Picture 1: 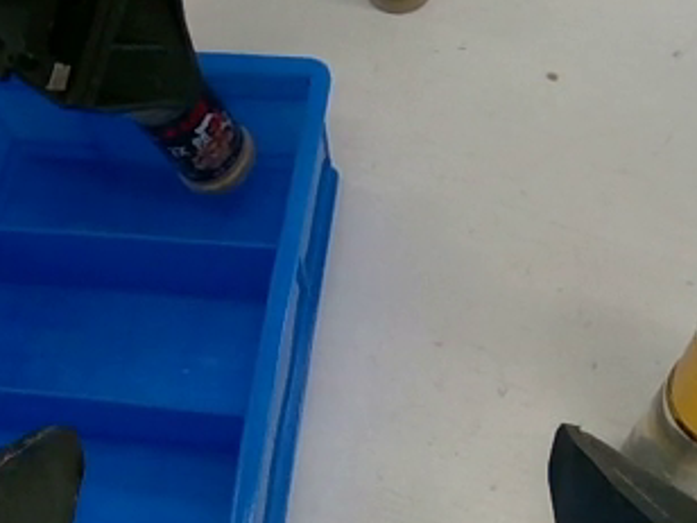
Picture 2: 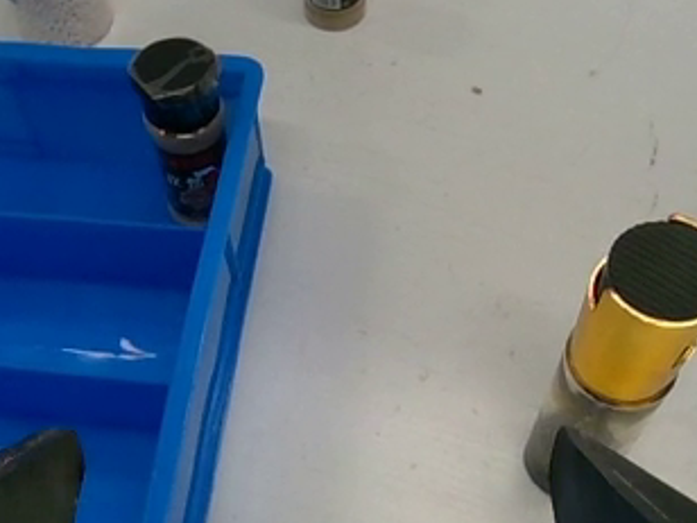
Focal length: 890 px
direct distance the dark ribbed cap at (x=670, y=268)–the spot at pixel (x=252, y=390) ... 23.4 centimeters
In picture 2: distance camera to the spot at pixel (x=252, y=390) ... 44.8 centimeters
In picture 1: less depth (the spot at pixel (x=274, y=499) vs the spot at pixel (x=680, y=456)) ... the spot at pixel (x=680, y=456)
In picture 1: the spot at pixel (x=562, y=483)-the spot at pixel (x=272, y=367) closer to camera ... the spot at pixel (x=562, y=483)
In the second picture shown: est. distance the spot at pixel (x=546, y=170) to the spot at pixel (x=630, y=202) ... 5.1 centimeters
